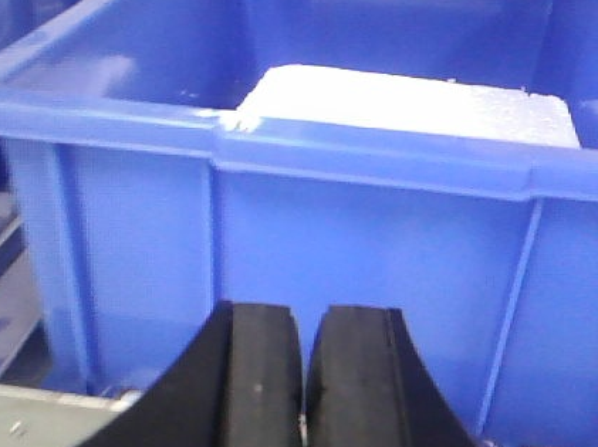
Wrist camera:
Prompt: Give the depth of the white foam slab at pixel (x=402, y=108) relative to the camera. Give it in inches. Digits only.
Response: 21.3

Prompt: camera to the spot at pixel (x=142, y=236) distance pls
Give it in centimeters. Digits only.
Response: 31.8

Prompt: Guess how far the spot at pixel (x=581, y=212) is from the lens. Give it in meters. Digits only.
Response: 0.283

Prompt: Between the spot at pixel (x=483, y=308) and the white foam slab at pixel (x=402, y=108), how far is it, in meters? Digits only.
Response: 0.255

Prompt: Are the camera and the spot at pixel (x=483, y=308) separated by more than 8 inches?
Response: yep

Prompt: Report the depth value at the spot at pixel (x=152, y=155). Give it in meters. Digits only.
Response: 0.291

